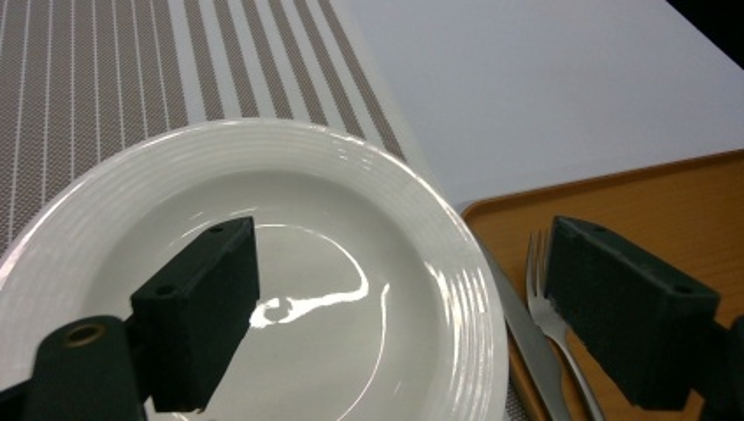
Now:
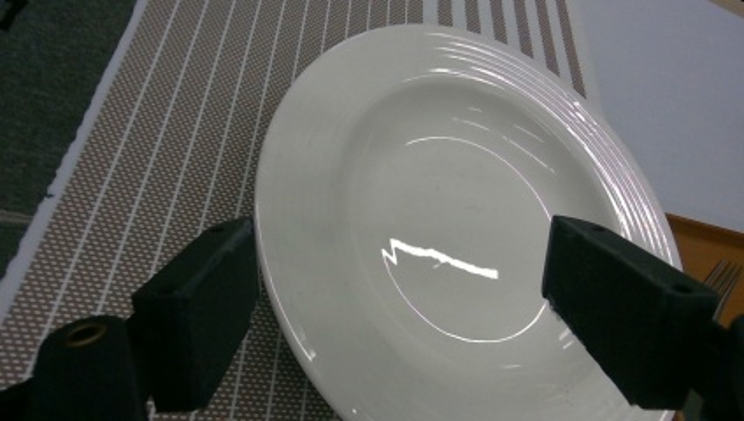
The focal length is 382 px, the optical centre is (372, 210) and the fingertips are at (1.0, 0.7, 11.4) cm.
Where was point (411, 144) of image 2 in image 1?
[177, 241]
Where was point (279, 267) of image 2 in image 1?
out of view
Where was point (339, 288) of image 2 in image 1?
out of view
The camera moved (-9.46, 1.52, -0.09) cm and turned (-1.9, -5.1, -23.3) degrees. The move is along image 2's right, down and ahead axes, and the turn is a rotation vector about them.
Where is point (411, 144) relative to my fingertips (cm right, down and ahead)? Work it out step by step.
Same point in image 1: (177, 241)
Lens distortion: small
With the camera's turn undone = (177, 241) rotated by (1.9, 5.1, 23.3) degrees = (223, 158)
Parallax in x = 223 - 411 = -188 px
Pixels from centre = 223 - 372 = -149 px
Depth = (focal length · move right - pixels from centre · move ahead) / parallax = (382 · (-9.46) - (-149) · (-0.09)) / (-188) = (-3613.72 - 13.41) / (-188) = -3627.13 / (-188) = 19.3 cm
Right of the camera = (x - centre x) · depth / focal length = (411 - 372) · 19.3 / 382 = 2.0 cm
Down from the camera = (y - centre y) · depth / focal length = (144 - 210) · 19.3 / 382 = -3.3 cm
From the fingertips = (right, down, depth) - fingertips = (2.0, -3.3, 19.3) - (1.0, 0.7, 11.4) = (1.0, -4.0, 7.9) cm
Between the fingers? no
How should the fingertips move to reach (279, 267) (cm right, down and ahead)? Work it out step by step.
Same point in image 1: out of view, so can't triangulate
Depth by eye ≈ 12.7 cm
Right of the camera = (x - centre x) · depth / focal length = (279 - 372) · 12.7 / 382 = -3.1 cm
Down from the camera = (y - centre y) · depth / focal length = (267 - 210) · 12.7 / 382 = 1.9 cm
From the fingertips = (right, down, depth) - fingertips = (-3.1, 1.9, 12.7) - (1.0, 0.7, 11.4) = (-4.1, 1.2, 1.3) cm
Between the fingers? maybe
